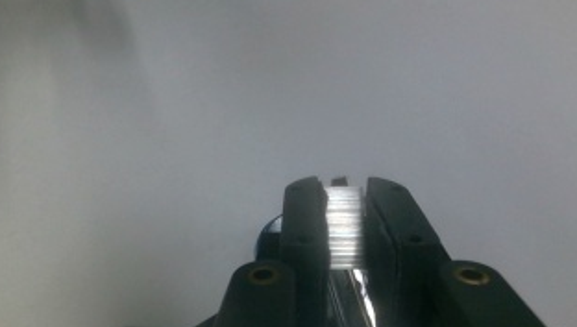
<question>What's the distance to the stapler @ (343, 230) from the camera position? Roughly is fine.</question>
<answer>0.09 metres</answer>
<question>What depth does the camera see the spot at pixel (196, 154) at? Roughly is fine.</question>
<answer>0.19 metres</answer>
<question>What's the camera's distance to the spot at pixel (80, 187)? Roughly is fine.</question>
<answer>0.19 metres</answer>
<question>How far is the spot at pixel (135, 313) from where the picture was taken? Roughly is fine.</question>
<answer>0.15 metres</answer>
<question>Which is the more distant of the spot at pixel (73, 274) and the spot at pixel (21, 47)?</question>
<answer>The spot at pixel (21, 47)</answer>
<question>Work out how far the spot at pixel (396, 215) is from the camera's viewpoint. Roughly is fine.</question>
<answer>0.08 metres</answer>
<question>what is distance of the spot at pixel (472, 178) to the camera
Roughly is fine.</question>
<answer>0.18 metres</answer>
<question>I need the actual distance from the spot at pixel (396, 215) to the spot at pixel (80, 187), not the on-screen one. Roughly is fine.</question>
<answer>0.15 metres</answer>
